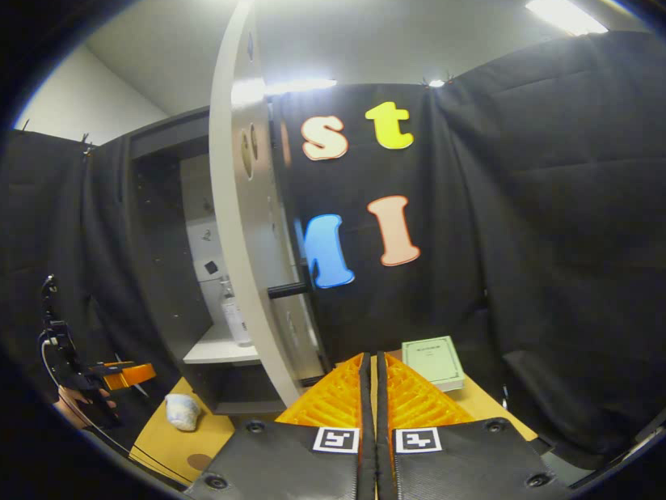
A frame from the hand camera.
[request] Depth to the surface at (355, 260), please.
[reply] Approx. 100.4 cm.
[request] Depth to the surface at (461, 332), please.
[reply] Approx. 102.4 cm.
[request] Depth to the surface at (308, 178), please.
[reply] Approx. 95.9 cm.
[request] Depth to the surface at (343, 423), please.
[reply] Approx. 7.2 cm.
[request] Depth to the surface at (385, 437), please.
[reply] Approx. 6.1 cm.
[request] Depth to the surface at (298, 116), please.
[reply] Approx. 94.0 cm.
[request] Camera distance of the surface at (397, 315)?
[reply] Approx. 103.8 cm.
